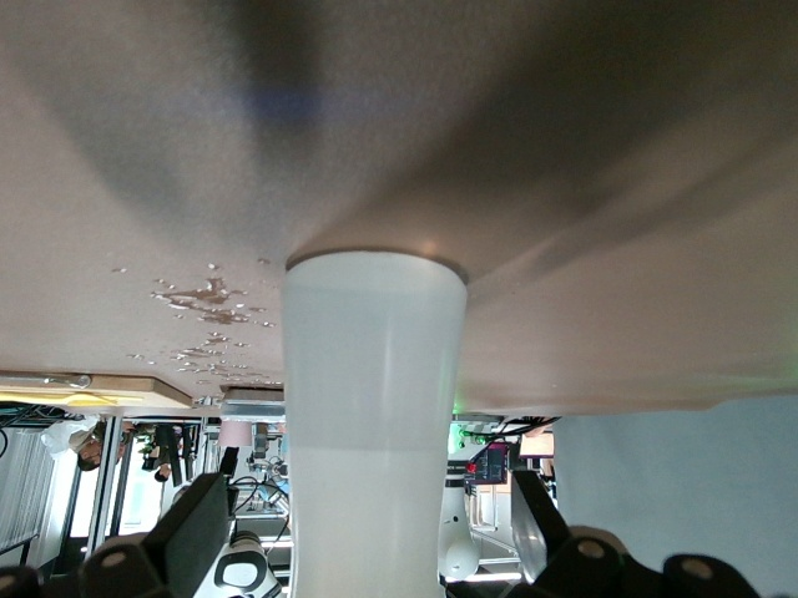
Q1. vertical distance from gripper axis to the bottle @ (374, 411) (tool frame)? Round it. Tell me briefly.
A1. Target offset 1 inch up.

